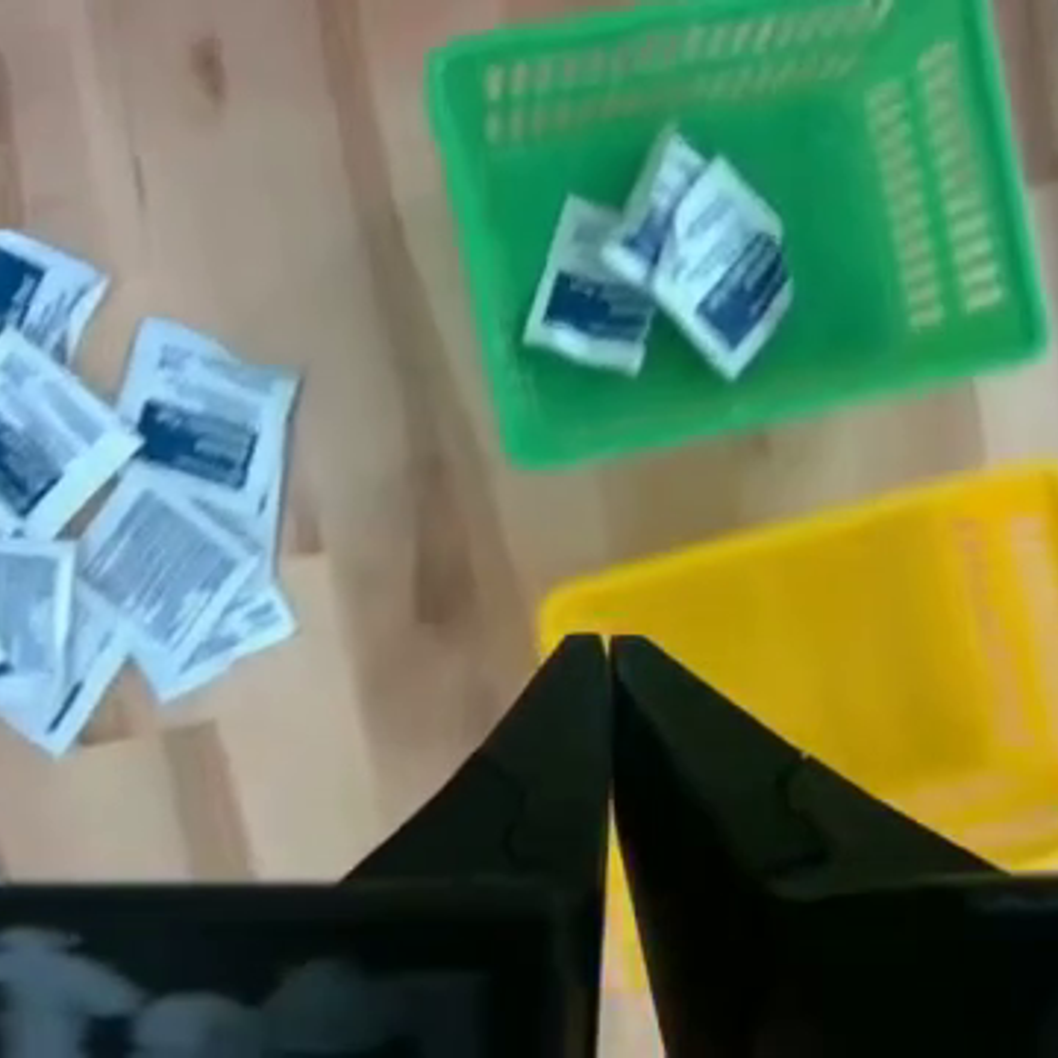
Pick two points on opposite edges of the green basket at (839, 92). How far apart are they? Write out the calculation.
Physical size ≈ 15.2 cm
Opposite edges: (465, 260), (1016, 153)
Size in the image = √((1016 − 465)² + (260 − 153)²) = 561 px
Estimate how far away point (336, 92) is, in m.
0.297
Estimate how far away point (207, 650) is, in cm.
29.6
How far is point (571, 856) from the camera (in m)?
0.061
